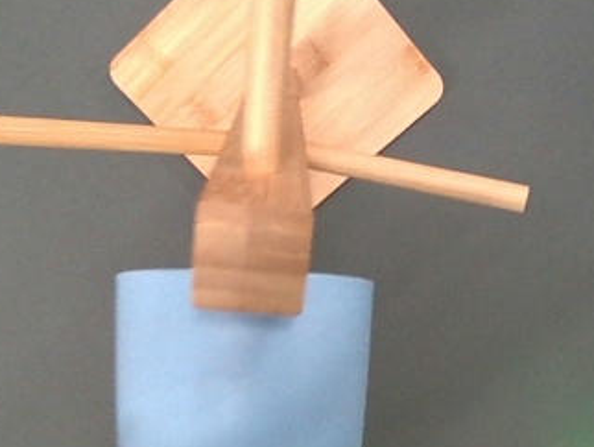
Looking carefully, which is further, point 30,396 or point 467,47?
point 30,396

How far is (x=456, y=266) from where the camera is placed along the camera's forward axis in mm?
513

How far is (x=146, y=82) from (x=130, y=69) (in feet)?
0.042

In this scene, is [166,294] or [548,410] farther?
[548,410]

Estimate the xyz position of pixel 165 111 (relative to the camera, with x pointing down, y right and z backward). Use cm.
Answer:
(-7.2, -8.5, -46.5)

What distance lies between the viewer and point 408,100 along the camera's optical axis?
0.465 metres

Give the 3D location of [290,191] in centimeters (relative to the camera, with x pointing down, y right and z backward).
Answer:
(-0.7, -0.1, -16.3)

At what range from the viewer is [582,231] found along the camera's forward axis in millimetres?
506

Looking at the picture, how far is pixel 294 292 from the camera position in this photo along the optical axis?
15.3cm

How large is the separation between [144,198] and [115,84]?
0.079 m

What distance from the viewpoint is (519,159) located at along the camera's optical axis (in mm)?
490

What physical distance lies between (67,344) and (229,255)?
0.416 m

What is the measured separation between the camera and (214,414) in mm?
174

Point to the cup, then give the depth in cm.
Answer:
(244,442), 17.4 cm

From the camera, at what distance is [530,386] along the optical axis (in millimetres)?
543

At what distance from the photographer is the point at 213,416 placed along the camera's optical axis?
17.4 centimetres

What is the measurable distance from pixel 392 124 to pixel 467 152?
2.33 inches
